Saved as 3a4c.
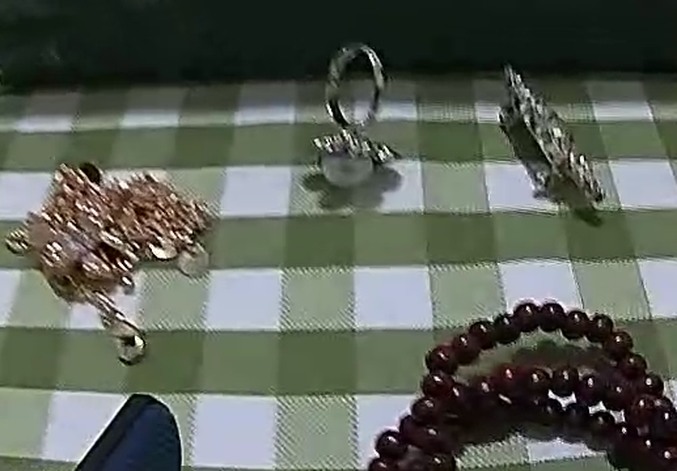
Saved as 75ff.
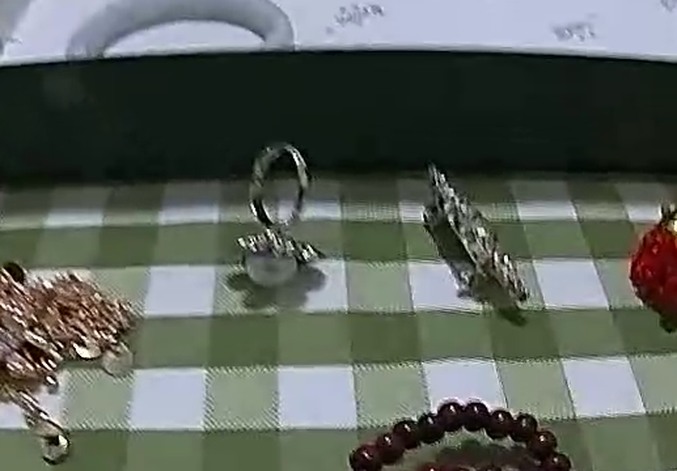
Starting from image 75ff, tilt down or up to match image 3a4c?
down

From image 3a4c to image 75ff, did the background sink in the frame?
yes

